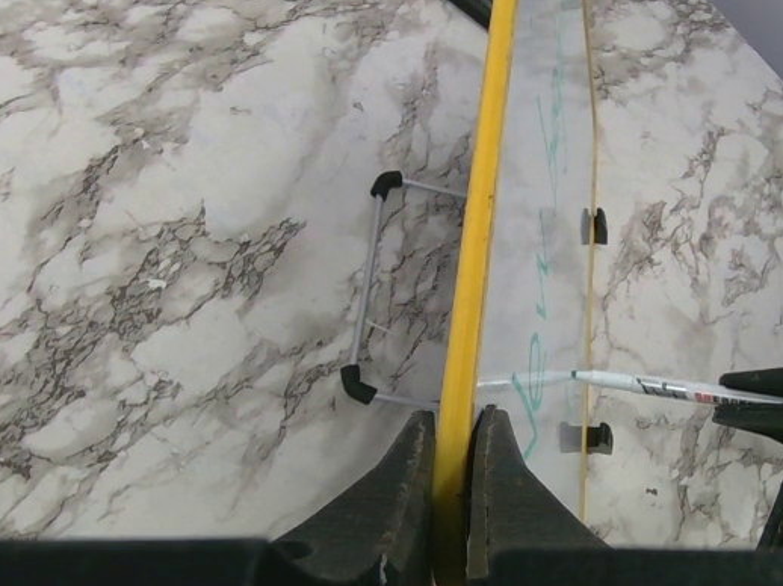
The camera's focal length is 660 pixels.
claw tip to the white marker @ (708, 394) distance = 21.5 cm
